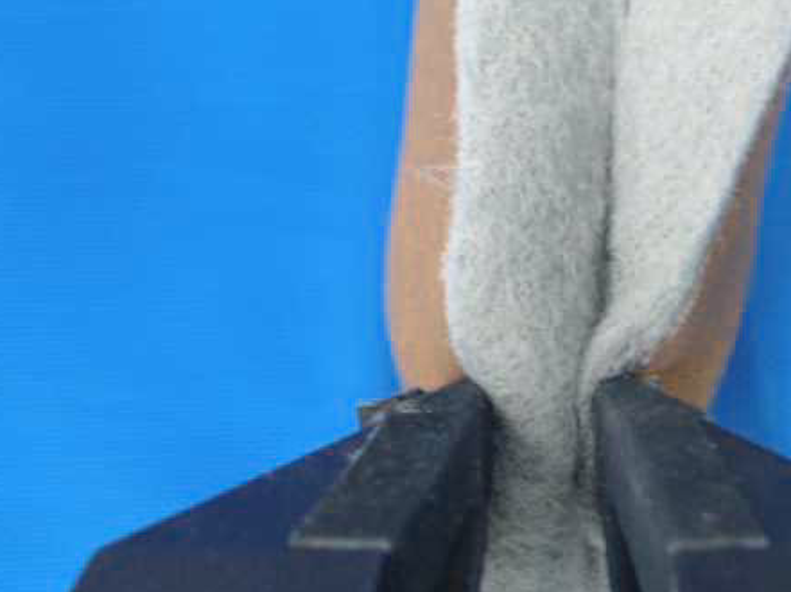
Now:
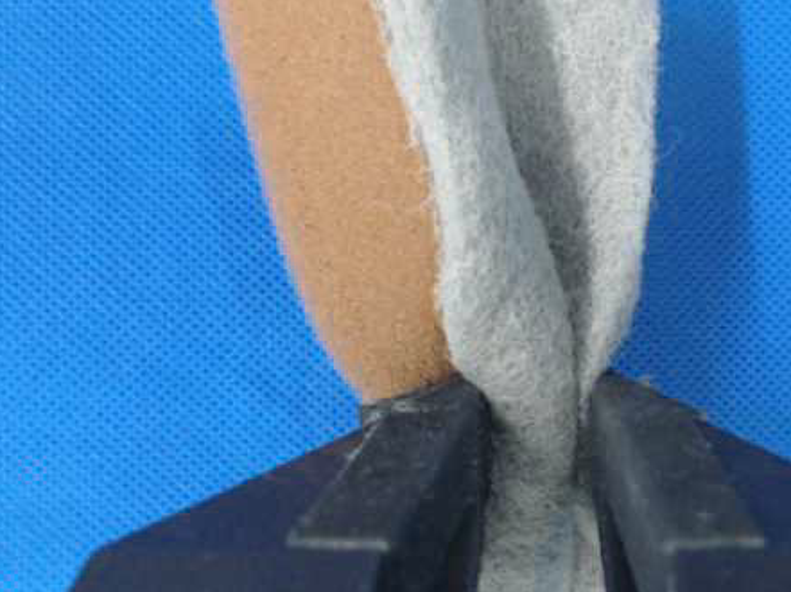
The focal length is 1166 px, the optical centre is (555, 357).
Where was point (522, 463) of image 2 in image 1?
moved
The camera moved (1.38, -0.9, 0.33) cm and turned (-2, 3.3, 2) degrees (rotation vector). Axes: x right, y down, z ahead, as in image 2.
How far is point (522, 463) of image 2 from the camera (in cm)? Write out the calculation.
Same point in image 1: it moved, so can't triangulate
Depth by eye ≈ 15.7 cm
